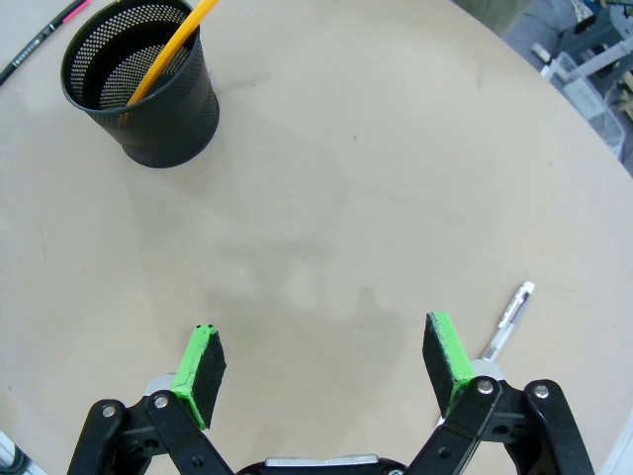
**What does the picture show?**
A black gripper with green-edged fingertips is over a beige table with a black mesh cup and a few pens around it.

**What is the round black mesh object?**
It is a pen cup.

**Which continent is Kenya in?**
Kenya is in Africa.

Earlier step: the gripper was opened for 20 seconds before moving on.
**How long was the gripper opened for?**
It was opened for 20 seconds.

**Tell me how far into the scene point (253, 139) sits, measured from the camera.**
Looks like 0.251 metres.

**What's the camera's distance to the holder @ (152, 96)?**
Around 0.150 metres.

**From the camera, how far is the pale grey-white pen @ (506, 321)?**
Maybe 0.265 metres.

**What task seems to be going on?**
Putting pens into a cup

